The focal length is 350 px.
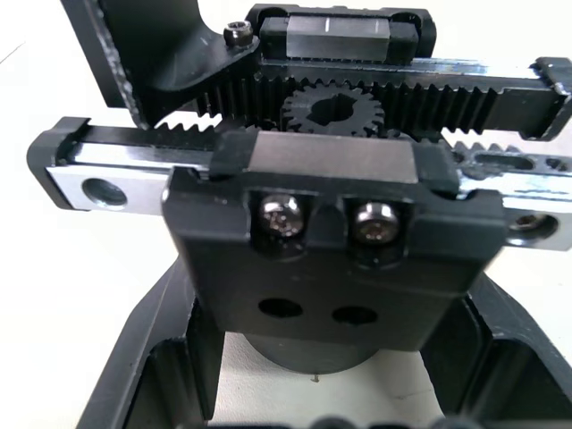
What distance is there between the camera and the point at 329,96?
6.2 centimetres

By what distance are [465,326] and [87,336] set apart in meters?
0.10

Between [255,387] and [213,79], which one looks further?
[255,387]

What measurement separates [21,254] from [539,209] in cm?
14.4

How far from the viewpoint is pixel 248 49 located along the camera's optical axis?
0.07 m

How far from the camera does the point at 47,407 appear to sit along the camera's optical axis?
0.09 meters

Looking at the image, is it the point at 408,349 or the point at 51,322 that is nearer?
the point at 408,349

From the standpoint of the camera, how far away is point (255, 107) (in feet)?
0.23

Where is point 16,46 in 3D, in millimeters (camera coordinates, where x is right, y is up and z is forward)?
(-177, 110, 235)

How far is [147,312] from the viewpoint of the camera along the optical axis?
6.5cm

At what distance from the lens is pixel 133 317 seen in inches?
2.54

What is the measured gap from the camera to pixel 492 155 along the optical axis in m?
0.06

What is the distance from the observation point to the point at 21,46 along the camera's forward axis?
23.5cm

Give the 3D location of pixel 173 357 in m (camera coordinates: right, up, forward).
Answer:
(-0.019, -0.026, 0.061)

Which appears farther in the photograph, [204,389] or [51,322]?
[51,322]

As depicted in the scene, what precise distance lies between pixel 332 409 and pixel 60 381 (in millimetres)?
71

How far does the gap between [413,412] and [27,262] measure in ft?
0.41

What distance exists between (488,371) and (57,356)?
0.10 meters

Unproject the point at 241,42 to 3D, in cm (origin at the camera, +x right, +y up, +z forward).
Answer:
(-0.8, 3.2, 6.7)

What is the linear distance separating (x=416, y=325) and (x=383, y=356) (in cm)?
4.3

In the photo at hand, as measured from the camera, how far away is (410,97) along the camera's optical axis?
0.220 ft
